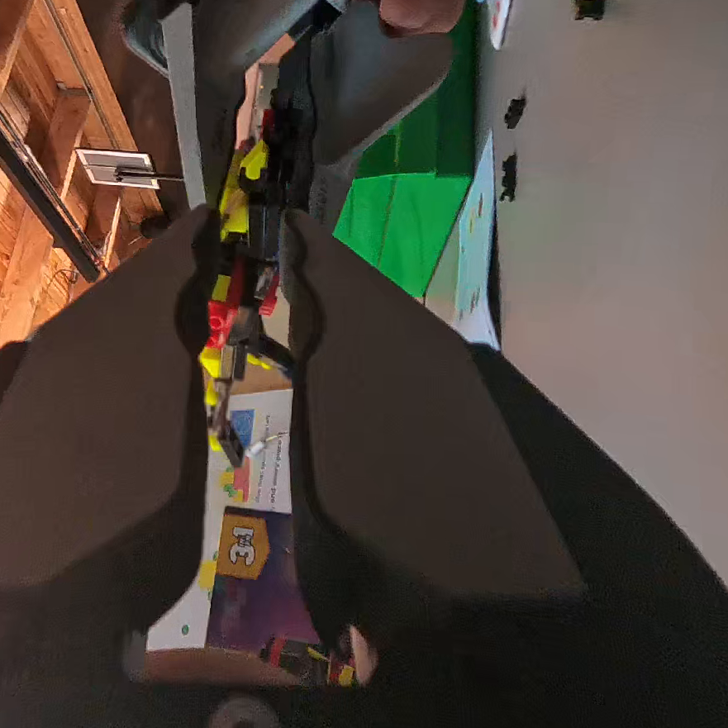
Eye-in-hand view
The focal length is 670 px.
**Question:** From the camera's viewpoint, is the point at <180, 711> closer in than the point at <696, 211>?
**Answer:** yes

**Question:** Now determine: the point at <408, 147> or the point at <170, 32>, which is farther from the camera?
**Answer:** point at <408, 147>

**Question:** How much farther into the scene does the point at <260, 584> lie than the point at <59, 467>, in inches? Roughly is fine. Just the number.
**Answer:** 13

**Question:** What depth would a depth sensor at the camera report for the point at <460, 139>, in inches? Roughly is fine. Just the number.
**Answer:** 17

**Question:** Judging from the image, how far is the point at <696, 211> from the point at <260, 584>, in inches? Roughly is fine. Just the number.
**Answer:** 12

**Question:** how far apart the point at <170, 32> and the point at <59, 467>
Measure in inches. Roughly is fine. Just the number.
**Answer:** 6

